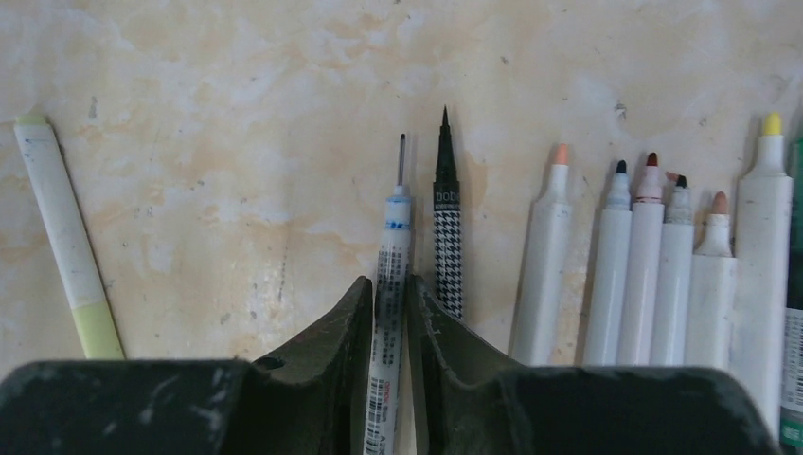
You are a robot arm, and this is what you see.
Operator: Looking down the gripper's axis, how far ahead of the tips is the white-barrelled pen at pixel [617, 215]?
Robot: 0.4 inches
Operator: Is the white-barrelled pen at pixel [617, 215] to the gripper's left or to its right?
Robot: right
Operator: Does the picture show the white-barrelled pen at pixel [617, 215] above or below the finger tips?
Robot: above
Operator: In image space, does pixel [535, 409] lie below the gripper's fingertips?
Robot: yes
